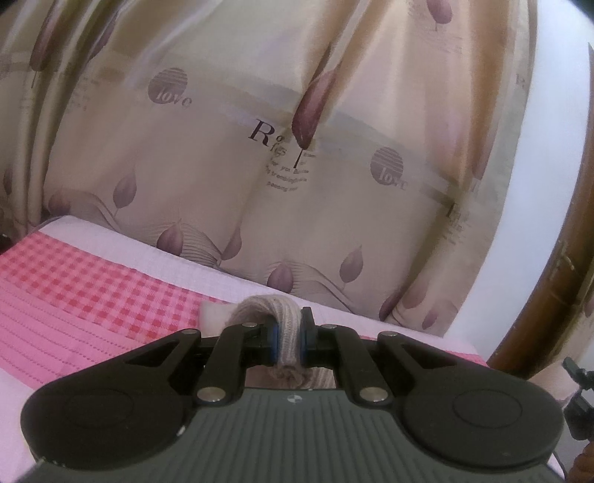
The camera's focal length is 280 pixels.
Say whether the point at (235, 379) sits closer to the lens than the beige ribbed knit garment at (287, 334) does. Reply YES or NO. YES
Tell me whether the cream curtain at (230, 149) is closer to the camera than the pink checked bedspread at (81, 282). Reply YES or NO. NO
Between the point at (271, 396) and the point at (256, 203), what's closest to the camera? point at (271, 396)
